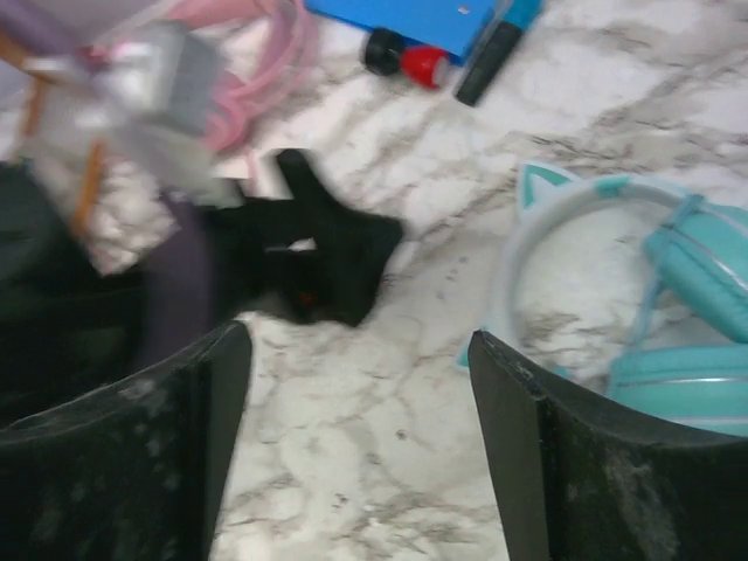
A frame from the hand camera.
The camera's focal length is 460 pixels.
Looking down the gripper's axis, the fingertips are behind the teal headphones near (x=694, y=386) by 3.6 centimeters.
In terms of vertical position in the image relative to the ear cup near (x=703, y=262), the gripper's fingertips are further down.
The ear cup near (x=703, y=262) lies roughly 22.6 centimeters from the fingertips.
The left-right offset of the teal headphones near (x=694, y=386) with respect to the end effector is 18.1 centimeters to the right.
